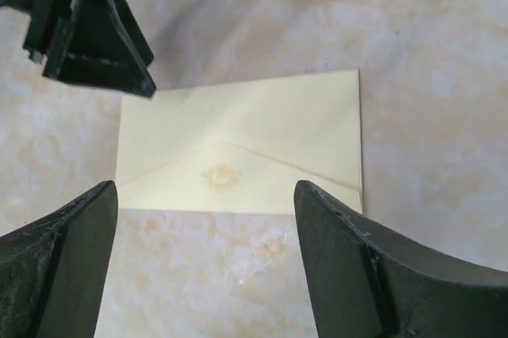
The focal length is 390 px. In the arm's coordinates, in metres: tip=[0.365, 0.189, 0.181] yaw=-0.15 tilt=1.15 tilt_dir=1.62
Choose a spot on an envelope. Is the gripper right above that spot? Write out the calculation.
Envelope: pixel (223, 142)
Going straight down, the gripper lands at: (298, 210)
Gap right in the picture ≈ -0.061 m
Gap up in the picture ≈ 0.058 m
Picture right, in the arm's axes = (cos(yaw), sin(yaw)) = (cos(-0.15), sin(-0.15)) = (0.989, -0.149)
Picture up, in the arm's axes = (-sin(yaw), cos(yaw)) = (0.149, 0.989)
Move = gap right * picture right + gap up * picture up = -0.061 * (0.989, -0.149) + 0.058 * (0.149, 0.989) = (-0.052, 0.066) m
New position = tip + move = (0.365, 0.189) + (-0.052, 0.066) = (0.313, 0.255) m
Distance to move = sqrt((-0.052)^2 + 0.066^2) = 0.084 m
Lined up (within 0.02 m)? 0.084 >= 0.02, so no
